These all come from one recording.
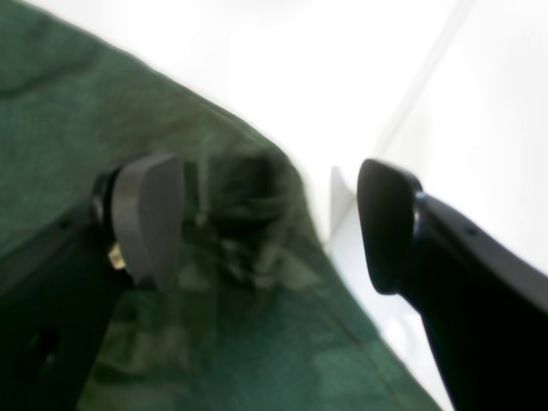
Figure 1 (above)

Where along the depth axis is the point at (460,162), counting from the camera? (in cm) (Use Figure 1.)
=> Around 15.6 centimeters
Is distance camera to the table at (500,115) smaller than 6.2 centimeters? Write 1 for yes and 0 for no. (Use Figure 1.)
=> 0
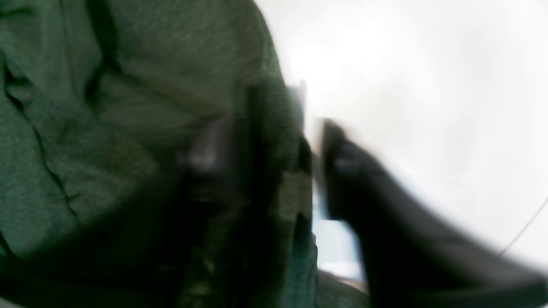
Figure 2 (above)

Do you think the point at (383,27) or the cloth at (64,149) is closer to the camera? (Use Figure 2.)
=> The point at (383,27)
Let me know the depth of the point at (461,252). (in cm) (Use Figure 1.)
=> Around 6.5 centimeters
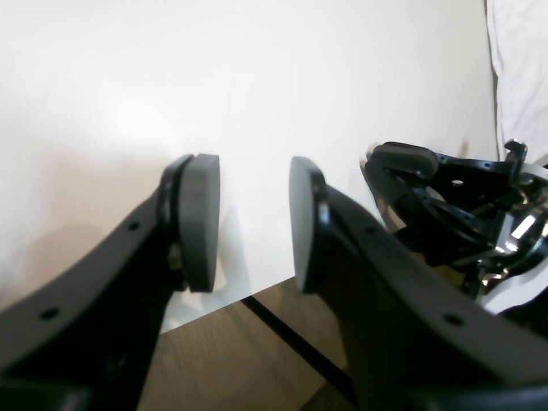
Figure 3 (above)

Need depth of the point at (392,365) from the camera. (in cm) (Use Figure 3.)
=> Around 6.7 centimeters
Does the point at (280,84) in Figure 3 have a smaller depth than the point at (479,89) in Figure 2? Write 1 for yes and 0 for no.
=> 0
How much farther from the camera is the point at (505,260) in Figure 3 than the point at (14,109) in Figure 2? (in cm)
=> 8.4 centimeters
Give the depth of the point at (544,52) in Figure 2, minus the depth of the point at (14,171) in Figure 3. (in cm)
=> -4.1 centimeters
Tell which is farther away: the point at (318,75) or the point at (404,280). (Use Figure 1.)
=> The point at (318,75)
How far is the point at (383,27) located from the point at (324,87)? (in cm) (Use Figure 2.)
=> Around 3.5 centimeters
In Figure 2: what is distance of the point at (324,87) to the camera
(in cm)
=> Around 11.0 centimeters
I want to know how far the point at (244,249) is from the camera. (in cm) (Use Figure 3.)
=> Around 20.2 centimeters
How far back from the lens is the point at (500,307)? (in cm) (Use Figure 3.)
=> Around 20.4 centimeters
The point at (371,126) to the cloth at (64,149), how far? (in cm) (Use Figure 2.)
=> Around 16.2 centimeters
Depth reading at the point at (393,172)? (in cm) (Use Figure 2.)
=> Around 11.5 centimeters
